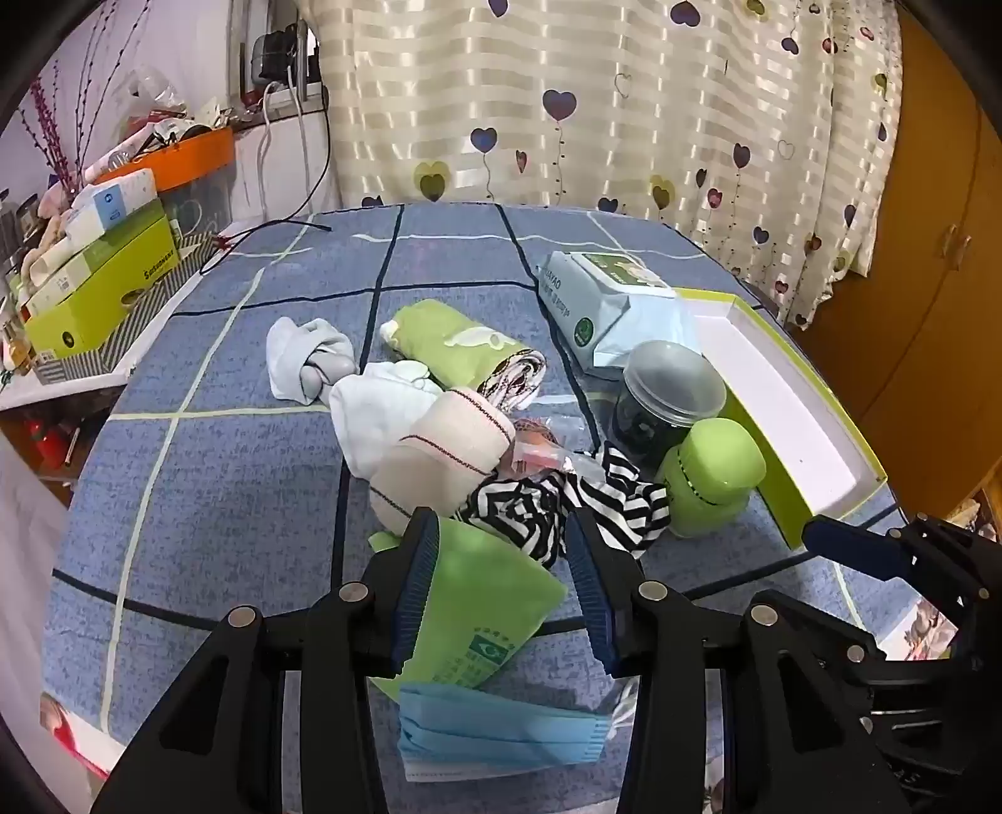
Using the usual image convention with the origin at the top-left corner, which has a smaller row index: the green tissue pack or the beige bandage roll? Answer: the beige bandage roll
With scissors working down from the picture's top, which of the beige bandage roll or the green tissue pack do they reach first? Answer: the beige bandage roll
